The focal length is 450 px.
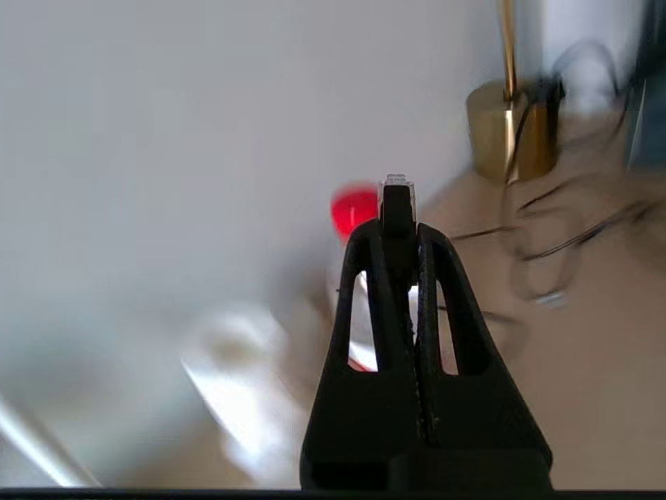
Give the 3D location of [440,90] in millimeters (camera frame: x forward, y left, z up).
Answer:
(565, -138, 202)

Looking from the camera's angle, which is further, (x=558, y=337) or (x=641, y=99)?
(x=641, y=99)

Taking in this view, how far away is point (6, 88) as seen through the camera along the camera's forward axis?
0.279m

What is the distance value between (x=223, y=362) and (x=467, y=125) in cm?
46.9

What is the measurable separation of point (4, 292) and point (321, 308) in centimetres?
28.5

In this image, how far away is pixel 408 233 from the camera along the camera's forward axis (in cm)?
11.5

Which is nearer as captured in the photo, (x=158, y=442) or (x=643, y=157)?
(x=158, y=442)

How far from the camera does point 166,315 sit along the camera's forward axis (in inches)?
15.04

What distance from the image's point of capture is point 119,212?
33.9 centimetres

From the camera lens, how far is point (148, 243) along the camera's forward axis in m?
0.358

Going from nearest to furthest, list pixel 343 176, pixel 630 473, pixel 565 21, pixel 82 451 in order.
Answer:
1. pixel 630 473
2. pixel 82 451
3. pixel 343 176
4. pixel 565 21

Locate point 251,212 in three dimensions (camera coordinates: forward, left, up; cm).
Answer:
(41.6, 7.3, 3.4)

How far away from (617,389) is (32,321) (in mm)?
418

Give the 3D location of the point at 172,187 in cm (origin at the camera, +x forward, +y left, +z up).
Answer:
(36.1, 12.5, 4.9)

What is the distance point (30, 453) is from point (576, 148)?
64.8cm

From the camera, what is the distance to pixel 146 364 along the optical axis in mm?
379

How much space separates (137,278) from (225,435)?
0.498 feet

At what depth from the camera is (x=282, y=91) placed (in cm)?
41.0

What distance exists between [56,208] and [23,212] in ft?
0.060

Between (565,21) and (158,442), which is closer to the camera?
(158,442)

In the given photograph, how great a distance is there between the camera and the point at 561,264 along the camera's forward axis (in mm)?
431

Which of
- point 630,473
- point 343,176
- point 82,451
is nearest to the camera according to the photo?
point 630,473

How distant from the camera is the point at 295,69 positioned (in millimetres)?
415
